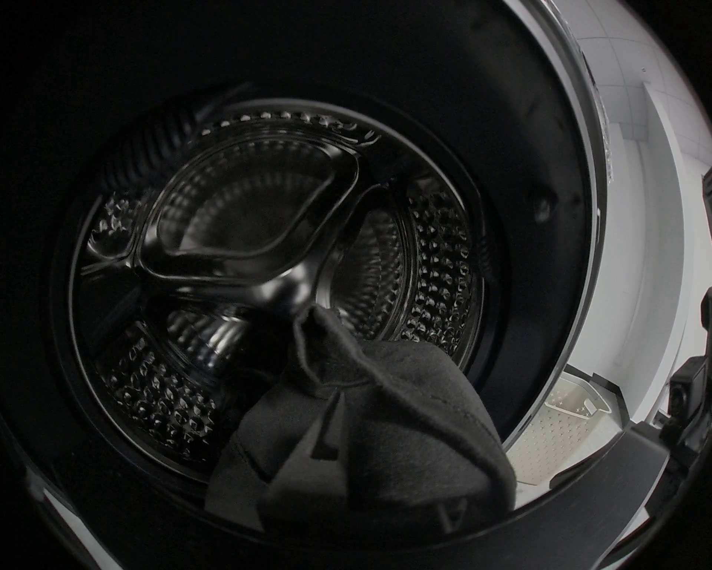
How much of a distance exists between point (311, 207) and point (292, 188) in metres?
0.05

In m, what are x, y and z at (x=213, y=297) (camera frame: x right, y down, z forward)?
(-0.206, 0.019, 0.244)

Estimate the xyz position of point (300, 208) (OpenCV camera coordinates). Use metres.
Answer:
(-0.084, -0.119, 0.282)

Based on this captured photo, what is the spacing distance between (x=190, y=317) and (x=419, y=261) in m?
0.41

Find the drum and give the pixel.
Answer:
(423, 245)

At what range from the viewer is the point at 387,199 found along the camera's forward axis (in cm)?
32.9

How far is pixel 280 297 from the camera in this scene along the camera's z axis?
0.27 meters

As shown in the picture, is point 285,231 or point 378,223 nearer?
point 285,231

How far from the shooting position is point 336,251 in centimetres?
30.6

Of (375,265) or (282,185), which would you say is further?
(375,265)

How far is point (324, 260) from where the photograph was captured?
11.49 inches

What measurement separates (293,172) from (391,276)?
0.28 metres

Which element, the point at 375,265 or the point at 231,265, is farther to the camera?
the point at 375,265

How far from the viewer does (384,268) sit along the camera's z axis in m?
0.41

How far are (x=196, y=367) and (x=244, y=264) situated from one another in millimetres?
212

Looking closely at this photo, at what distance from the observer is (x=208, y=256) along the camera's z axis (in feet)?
0.76

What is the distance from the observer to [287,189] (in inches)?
10.90

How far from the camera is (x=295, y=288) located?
27.7 centimetres
